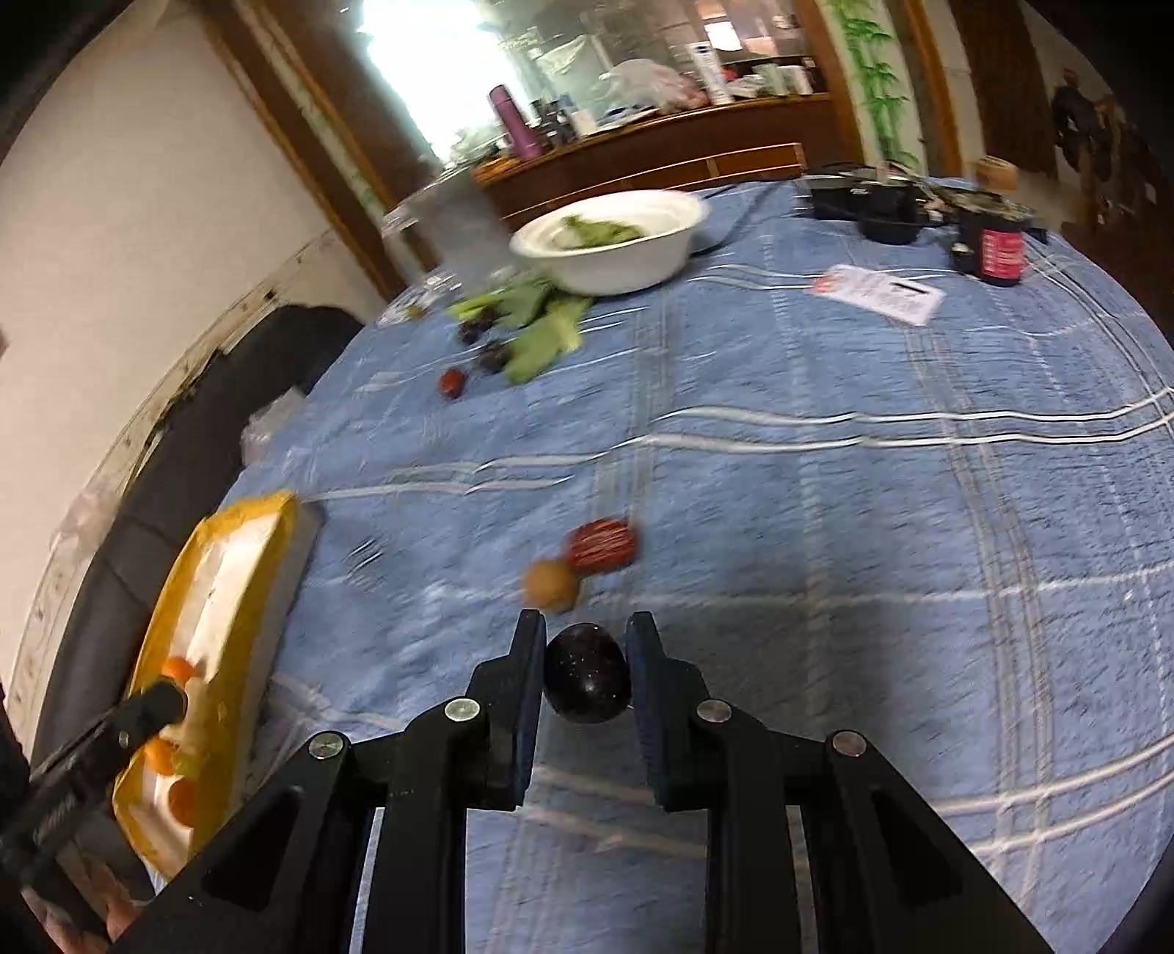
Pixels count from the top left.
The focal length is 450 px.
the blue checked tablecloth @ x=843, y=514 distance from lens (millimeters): 146
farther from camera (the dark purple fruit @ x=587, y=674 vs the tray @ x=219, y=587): tray
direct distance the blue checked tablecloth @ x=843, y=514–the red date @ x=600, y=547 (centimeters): 9.3
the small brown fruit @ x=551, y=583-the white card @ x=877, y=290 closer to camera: small brown fruit
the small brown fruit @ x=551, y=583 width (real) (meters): 0.022
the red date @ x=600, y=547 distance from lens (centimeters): 16.6
